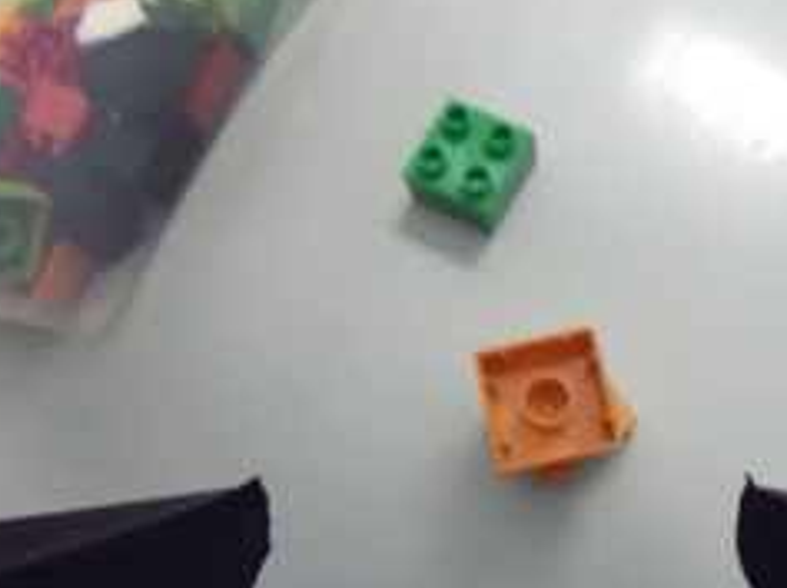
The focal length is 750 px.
Prompt: Find the true width of the green brick seen at (476,154).
a: 6.3 centimetres b: 3.3 centimetres
Response: b

Prompt: Could you tell me the width of the orange two-by-two plastic duplo brick seen at (556,410)?
a: 3.3 centimetres b: 14.0 centimetres c: 8.7 centimetres d: 5.4 centimetres
Response: a

Prompt: Estimate the distance between the camera and the orange two-by-two plastic duplo brick seen at (556,410).
a: 19.0 centimetres b: 11.1 centimetres c: 55.0 centimetres d: 32.3 centimetres
Response: a

